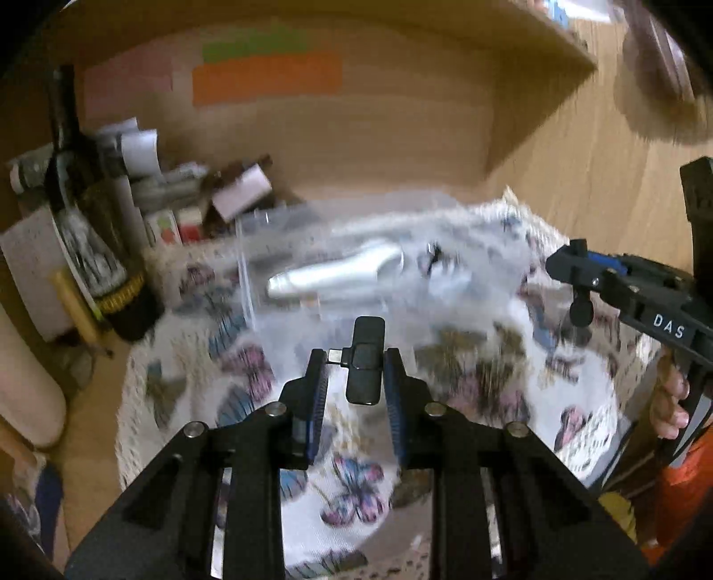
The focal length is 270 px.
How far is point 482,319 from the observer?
0.856 ft

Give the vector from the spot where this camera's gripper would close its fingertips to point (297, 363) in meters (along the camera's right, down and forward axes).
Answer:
(-0.047, 0.026, 0.083)

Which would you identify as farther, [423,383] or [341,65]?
[341,65]

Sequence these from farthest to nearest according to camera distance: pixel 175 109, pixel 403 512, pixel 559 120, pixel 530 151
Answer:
pixel 530 151 > pixel 559 120 > pixel 175 109 > pixel 403 512

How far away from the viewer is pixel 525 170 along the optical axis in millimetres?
399

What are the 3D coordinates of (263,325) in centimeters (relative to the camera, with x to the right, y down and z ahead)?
(-8.7, 3.5, 24.5)

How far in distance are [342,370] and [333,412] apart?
3.7 cm

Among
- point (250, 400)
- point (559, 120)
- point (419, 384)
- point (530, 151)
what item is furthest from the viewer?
point (530, 151)

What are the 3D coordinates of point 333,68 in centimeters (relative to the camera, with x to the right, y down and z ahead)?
(-3.2, -31.1, 29.7)

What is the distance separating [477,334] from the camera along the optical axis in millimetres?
244

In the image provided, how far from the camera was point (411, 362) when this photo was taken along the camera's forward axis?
0.220m

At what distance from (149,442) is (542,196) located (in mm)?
609

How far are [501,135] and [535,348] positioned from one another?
1.378 feet

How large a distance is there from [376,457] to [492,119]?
584mm

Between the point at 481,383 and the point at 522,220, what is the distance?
1.199 feet

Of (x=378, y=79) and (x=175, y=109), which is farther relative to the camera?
(x=378, y=79)

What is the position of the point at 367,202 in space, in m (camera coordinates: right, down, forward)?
(0.014, -0.104, 0.322)

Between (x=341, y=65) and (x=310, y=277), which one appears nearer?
(x=310, y=277)

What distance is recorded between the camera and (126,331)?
0.686 feet

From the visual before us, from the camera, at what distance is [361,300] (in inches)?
10.88

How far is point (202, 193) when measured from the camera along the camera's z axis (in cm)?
26.0

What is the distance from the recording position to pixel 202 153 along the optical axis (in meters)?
0.305

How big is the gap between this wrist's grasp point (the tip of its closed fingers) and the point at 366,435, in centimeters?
7.9

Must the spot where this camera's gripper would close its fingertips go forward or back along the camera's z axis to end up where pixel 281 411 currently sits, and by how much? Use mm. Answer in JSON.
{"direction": "back", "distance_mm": 52}

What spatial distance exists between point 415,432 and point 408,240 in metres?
0.332

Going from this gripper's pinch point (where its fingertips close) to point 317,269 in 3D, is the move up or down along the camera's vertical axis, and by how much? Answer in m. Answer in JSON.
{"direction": "up", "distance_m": 0.053}

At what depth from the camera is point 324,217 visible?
0.314 m
